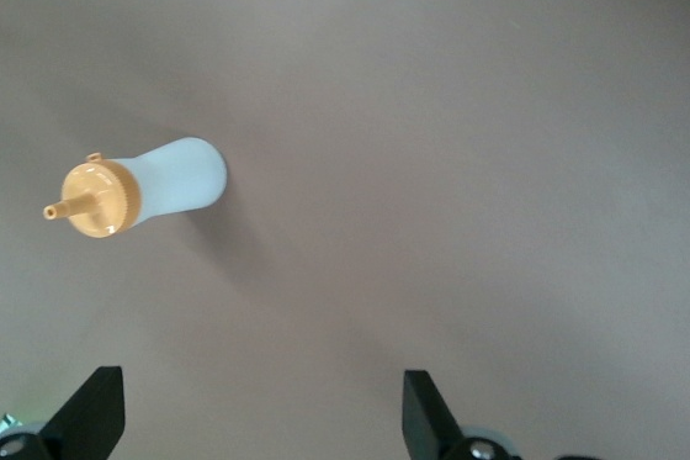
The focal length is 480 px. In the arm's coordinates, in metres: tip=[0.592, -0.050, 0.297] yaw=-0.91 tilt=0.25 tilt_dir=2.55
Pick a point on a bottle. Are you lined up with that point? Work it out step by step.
Bottle: pixel (154, 193)
Going straight down, the gripper lands at: (358, 209)
Gap right in the picture ~ -0.141 m
Gap up in the picture ~ 0.031 m
Picture right, in the arm's axes = (cos(yaw), sin(yaw)) = (cos(-0.91), sin(-0.91)) = (0.614, -0.790)
Picture up, in the arm's axes = (-sin(yaw), cos(yaw)) = (0.790, 0.614)
Move = gap right * picture right + gap up * picture up = -0.141 * (0.614, -0.790) + 0.031 * (0.790, 0.614) = (-0.062, 0.130) m
New position = tip + move = (0.592, -0.050) + (-0.062, 0.130) = (0.530, 0.080) m
Distance to move = sqrt((-0.062)**2 + 0.130**2) = 0.144 m
Lined up (within 0.02 m)? 0.144 >= 0.02, so no
